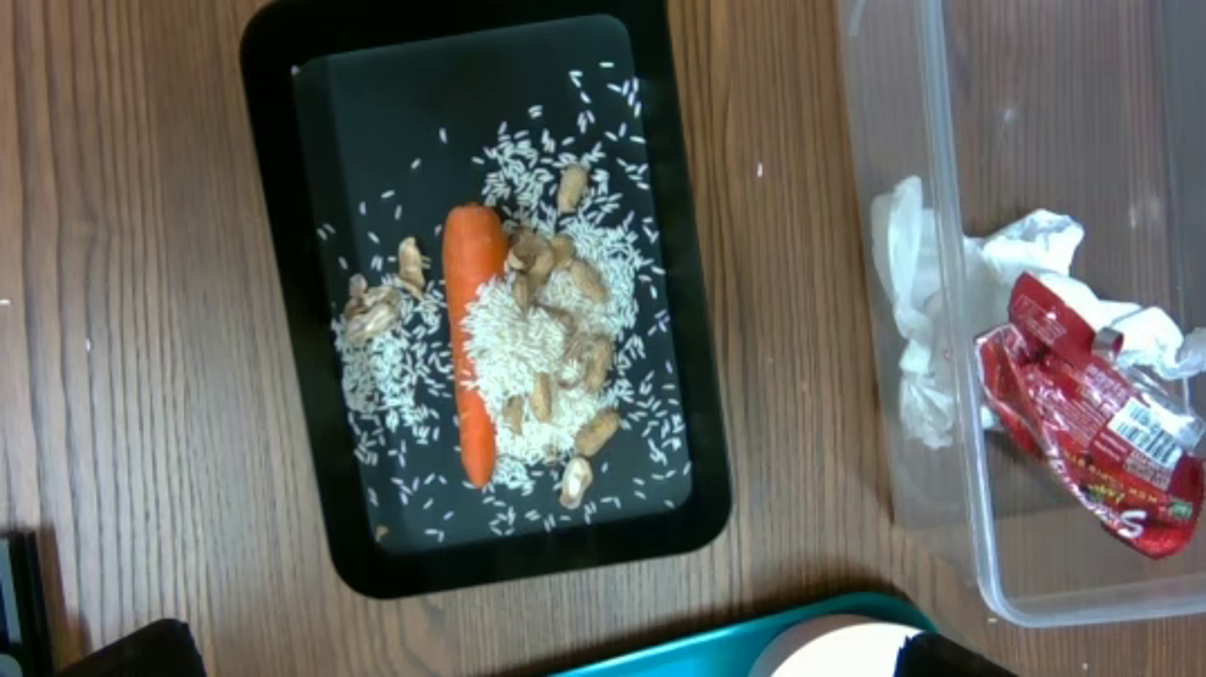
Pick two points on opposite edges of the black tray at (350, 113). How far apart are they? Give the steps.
True size ≈ 20.3 cm
Edges: (288, 306), (694, 248)
Size in pixels = √((694 - 288)² + (306 - 248)²) = 410 px
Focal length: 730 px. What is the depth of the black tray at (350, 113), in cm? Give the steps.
Distance = focal length × true size / size in pixels = 730 × 20.3 / 410 = 36.1 cm
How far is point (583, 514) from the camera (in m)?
0.374
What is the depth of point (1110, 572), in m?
0.376
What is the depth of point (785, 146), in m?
0.364
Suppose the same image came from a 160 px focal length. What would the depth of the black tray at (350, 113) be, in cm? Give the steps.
Distance = focal length × true size / size in pixels = 160 × 20.3 / 410 = 7.9 cm
